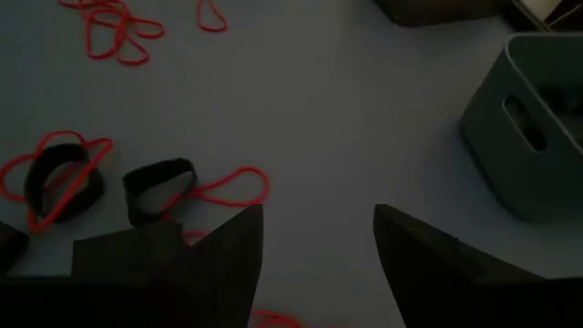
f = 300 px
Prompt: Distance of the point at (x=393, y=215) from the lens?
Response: 9 cm

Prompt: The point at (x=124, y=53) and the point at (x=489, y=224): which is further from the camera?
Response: The point at (x=124, y=53)

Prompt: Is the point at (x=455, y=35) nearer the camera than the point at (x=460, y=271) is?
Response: No

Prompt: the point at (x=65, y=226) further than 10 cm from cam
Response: Yes

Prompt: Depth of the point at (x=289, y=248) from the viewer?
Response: 20 cm

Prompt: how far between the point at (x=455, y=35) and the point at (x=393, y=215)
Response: 36 cm

